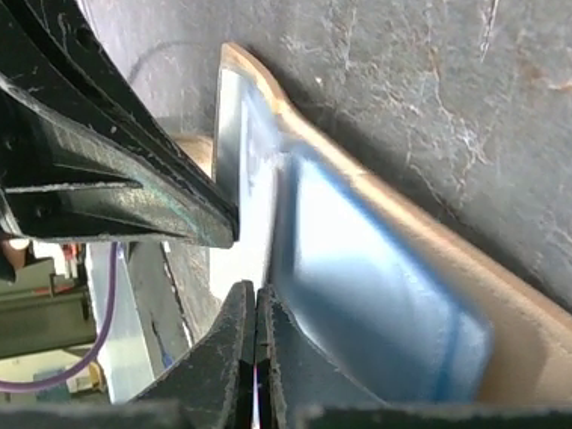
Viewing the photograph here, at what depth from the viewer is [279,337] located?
10.4cm

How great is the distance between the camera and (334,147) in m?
0.138

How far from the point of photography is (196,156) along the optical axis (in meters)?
0.240

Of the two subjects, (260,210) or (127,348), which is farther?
(127,348)

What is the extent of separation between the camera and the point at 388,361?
0.117 metres

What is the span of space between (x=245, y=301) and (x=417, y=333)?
3.7cm

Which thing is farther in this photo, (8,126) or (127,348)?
(127,348)

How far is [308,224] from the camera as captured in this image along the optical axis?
14.7 cm

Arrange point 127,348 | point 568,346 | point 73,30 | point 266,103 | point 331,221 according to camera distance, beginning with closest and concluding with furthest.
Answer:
point 568,346, point 331,221, point 266,103, point 73,30, point 127,348

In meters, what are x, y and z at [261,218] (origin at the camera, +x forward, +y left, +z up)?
(0.172, 0.007, -0.001)

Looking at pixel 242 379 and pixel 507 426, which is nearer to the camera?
pixel 507 426

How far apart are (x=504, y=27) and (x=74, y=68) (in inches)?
5.47

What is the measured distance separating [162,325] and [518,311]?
0.321m

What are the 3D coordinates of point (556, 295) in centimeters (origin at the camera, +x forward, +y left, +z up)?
(8.8, -4.0, -1.2)

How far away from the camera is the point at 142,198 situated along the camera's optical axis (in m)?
0.199

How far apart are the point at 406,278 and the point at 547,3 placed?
5.1cm

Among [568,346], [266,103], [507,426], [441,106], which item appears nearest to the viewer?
[507,426]

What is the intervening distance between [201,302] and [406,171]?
19.2cm

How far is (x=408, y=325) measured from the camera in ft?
0.364

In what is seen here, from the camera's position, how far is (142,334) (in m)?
0.458

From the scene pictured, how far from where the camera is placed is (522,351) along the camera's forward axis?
9.1 centimetres

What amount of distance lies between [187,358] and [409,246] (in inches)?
1.81

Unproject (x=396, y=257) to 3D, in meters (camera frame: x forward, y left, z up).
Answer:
(0.114, -0.021, -0.008)
